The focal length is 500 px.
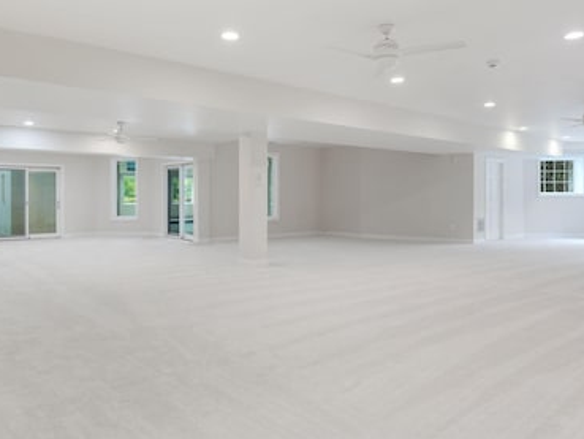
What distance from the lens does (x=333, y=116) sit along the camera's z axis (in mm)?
7594

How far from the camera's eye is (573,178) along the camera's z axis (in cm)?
1453

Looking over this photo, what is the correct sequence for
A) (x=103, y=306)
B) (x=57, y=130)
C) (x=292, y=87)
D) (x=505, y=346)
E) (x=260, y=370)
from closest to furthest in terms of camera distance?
(x=260, y=370), (x=505, y=346), (x=103, y=306), (x=292, y=87), (x=57, y=130)

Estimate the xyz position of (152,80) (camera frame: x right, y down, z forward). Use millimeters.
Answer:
(-1575, -1573, 5487)

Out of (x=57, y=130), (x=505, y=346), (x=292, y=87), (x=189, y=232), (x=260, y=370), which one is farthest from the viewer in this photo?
(x=189, y=232)

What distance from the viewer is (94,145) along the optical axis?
36.1ft

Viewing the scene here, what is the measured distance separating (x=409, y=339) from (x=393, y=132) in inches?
209

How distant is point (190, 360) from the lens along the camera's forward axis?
3.53m

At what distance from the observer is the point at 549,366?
3.51 m

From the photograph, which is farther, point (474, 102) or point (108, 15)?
point (474, 102)

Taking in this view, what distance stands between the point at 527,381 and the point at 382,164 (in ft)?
35.3

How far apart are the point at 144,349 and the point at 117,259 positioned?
5561mm

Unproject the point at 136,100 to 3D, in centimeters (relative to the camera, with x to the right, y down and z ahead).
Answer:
(-179, -137, 561)

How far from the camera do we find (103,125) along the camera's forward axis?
958 cm

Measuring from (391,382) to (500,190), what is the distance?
1179cm

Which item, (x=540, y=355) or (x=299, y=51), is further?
(x=299, y=51)

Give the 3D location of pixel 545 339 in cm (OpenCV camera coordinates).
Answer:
(205, 98, 416)

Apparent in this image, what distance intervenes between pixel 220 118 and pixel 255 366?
14.3 feet

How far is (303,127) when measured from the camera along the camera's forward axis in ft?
25.9

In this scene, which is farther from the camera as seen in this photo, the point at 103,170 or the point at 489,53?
the point at 103,170

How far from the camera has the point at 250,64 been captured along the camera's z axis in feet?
19.0

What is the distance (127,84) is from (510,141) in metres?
9.21

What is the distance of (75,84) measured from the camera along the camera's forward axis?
16.1 feet
